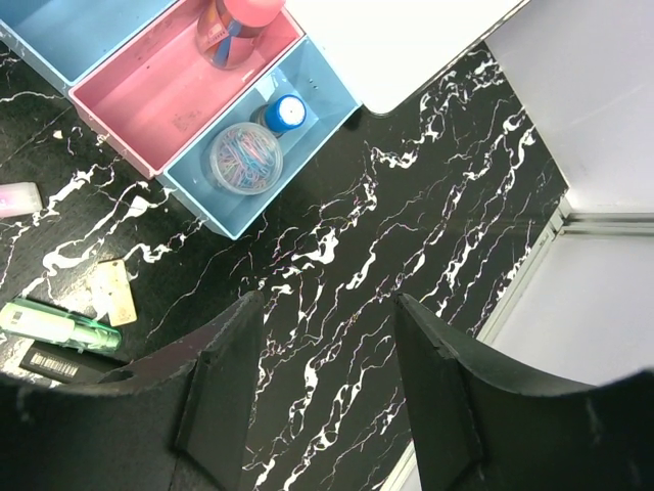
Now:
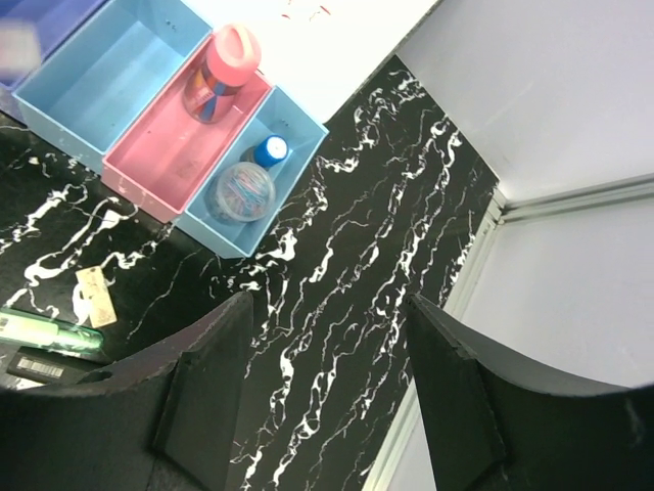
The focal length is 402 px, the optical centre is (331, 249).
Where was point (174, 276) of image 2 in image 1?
[201, 274]
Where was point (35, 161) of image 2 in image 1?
[59, 135]
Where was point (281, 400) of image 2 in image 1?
[301, 410]
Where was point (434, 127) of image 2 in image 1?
[508, 121]
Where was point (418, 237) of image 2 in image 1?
[469, 247]
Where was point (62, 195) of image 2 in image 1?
[87, 176]
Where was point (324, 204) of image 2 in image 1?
[373, 203]
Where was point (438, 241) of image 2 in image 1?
[491, 252]
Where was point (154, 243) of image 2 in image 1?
[183, 237]
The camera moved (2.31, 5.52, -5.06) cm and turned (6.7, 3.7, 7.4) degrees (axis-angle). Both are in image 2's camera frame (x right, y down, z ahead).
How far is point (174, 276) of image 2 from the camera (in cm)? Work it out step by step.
Match in image 1: (201, 274)
Lens distortion: small
With the camera's turn undone = (201, 274) rotated by (-6.7, -3.7, -7.4) degrees = (177, 342)
Disparity in y = 342 − 276 = 66 px
Pixels from centre = 342 − 249 = 93 px
Depth = (focal length × move down − pixels from centre × move ahead) / disparity = (402 × 5.52 − 93 × (-5.06)) / 66 = (2219.04 − (-470.58)) / 66 = 2689.62 / 66 = 40.8 cm
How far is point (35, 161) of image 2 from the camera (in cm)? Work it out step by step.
Match in image 1: (59, 135)
Lens distortion: small
With the camera's turn undone = (59, 135) rotated by (-6.7, -3.7, -7.4) degrees = (16, 218)
Disparity in y = 218 − 161 = 57 px
Pixels from centre = 218 − 249 = -31 px
Depth = (focal length × move down − pixels from centre × move ahead) / disparity = (402 × 5.52 − (-31) × (-5.06)) / 57 = (2219.04 − 156.86) / 57 = 2062.18 / 57 = 36.2 cm
